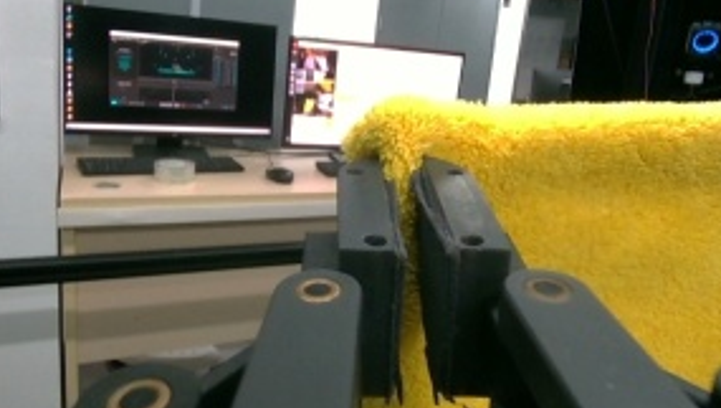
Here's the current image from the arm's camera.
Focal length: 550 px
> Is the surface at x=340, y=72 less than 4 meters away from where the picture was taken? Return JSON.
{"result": true}
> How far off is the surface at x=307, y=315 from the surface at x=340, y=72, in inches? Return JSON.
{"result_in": 68.6}
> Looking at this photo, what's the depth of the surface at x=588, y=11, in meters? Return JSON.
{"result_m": 1.350}
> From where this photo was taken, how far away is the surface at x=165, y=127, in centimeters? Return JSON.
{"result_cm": 161.7}
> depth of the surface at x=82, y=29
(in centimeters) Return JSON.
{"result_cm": 144.3}
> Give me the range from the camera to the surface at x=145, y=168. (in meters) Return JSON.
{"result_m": 1.441}
